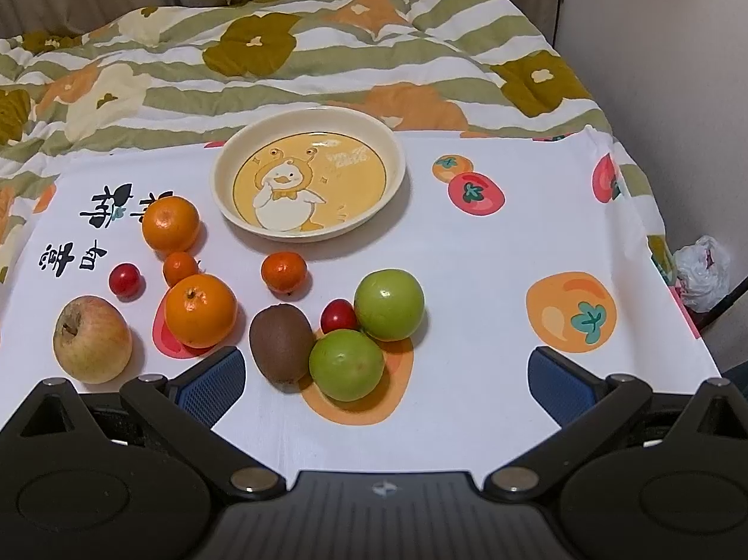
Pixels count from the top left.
Could you tell me whether the kiwi would fit into a gap 0.93 in wide?
a) Yes
b) No
Answer:
b) No
What distance is the kiwi from the camera at?
a) 20.6 in
b) 7.6 in
c) 12.5 in
Answer:
c) 12.5 in
Which of the two, the plastic bag or the cream plate, is further from the camera?
a) the plastic bag
b) the cream plate
Answer:
a) the plastic bag
Which one is farther, camera-wise: the reddish apple or the white printed cloth?
a) the reddish apple
b) the white printed cloth
Answer:
b) the white printed cloth
